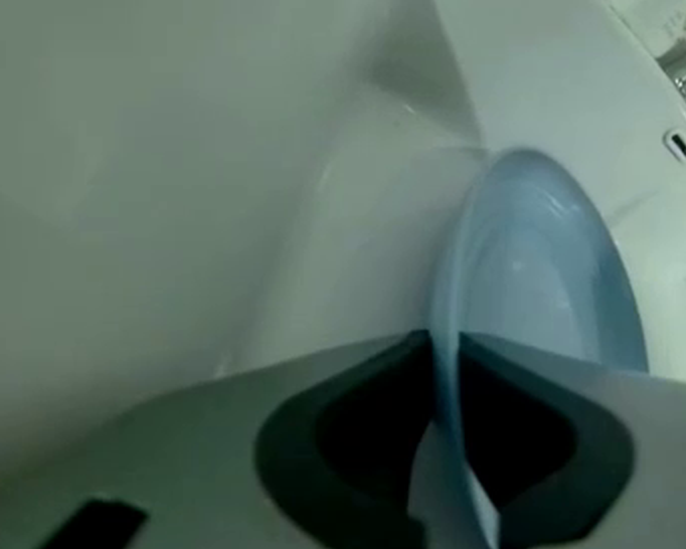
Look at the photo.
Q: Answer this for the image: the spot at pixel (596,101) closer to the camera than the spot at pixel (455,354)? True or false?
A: False
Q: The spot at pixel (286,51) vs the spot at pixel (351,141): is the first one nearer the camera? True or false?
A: True
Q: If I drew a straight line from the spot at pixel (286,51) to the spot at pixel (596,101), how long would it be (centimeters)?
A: Around 20 cm
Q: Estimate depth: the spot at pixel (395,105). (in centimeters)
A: Around 17 cm
